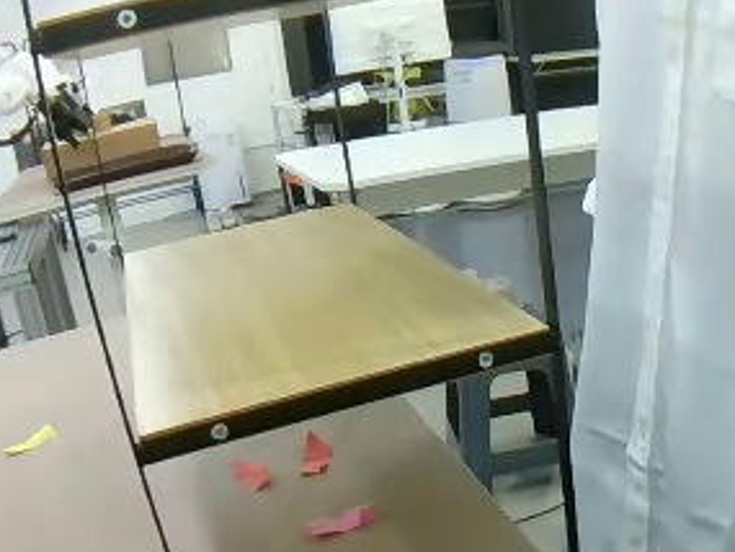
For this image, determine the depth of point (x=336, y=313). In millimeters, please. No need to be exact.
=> 520 mm
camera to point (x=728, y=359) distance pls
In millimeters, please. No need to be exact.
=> 546 mm
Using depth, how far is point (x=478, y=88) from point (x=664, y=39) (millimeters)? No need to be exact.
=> 5486 mm
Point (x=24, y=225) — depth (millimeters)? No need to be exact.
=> 2675 mm
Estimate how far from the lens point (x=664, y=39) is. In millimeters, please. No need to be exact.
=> 556 mm
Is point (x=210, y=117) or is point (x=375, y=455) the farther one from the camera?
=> point (x=210, y=117)
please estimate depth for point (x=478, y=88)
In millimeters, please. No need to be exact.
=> 5913 mm
